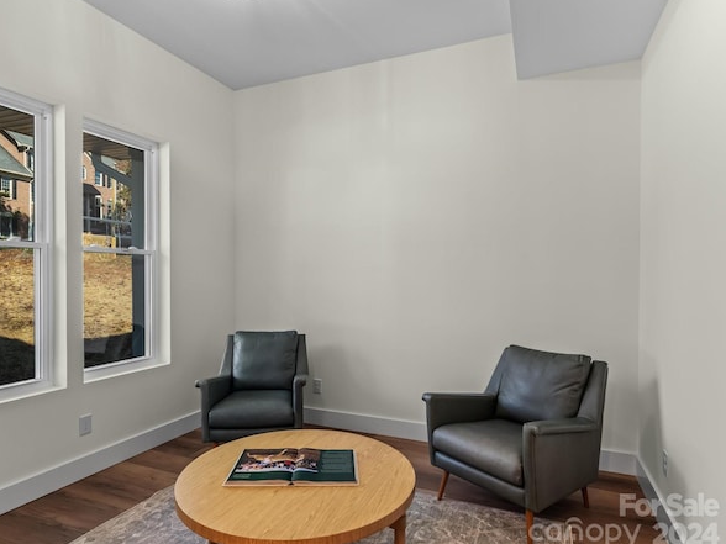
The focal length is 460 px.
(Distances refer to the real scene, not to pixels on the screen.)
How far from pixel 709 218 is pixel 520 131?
5.67ft

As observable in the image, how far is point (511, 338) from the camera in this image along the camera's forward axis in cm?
338

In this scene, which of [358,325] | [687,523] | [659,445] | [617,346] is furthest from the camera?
[358,325]

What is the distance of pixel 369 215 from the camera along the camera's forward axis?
150 inches

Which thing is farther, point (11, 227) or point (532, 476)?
point (11, 227)

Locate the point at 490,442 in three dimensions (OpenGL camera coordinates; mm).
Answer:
(669, -894, -2431)

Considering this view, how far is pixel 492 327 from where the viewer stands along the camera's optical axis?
343cm

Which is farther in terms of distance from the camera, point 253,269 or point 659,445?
point 253,269

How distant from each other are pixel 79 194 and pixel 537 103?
319cm

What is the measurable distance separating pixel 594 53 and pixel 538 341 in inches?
75.9

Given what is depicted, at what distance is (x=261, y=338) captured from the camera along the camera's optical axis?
12.1ft

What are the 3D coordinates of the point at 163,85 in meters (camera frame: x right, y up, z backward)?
(-1.57, 1.47, -3.58)

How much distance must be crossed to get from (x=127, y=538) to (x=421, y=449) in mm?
1997

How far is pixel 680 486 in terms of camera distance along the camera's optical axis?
2.16 m

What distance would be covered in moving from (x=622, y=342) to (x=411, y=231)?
1655 mm

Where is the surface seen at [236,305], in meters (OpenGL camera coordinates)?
(-1.21, -0.32, -4.35)

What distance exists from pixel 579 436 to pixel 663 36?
2168mm

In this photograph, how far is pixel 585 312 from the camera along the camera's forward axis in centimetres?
318

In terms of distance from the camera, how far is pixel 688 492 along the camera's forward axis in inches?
80.7

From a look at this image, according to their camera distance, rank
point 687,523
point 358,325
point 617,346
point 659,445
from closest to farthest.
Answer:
point 687,523
point 659,445
point 617,346
point 358,325

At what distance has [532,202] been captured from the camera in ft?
10.9

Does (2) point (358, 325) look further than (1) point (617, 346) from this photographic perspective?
Yes

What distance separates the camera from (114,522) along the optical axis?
2.36m
